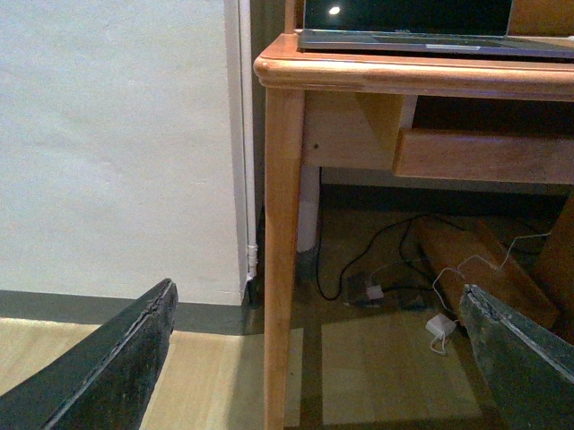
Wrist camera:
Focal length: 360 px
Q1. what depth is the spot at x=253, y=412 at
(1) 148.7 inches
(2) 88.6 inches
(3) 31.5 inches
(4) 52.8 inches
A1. 3

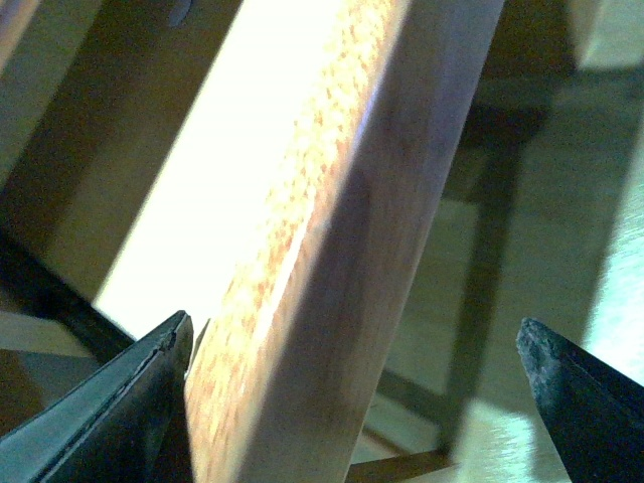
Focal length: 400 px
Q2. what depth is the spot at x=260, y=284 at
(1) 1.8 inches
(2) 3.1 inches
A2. 2

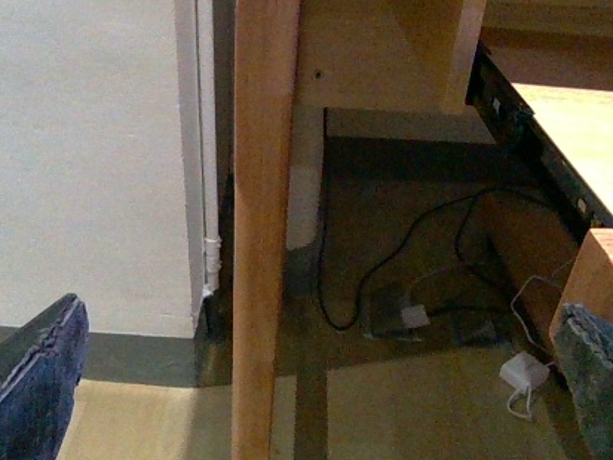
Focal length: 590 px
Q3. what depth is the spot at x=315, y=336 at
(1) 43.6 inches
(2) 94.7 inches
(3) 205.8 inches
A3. 1

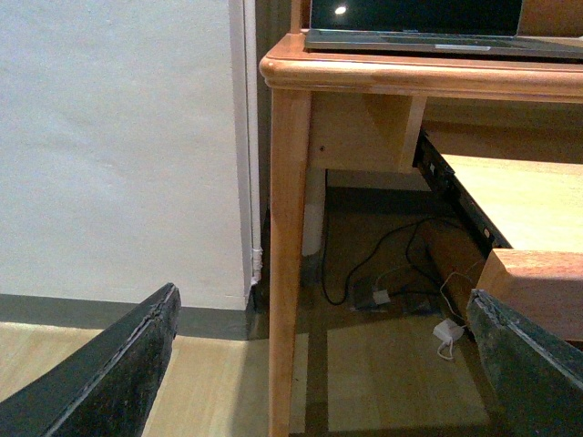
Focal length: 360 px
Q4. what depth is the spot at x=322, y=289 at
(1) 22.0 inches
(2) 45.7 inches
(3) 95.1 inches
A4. 2

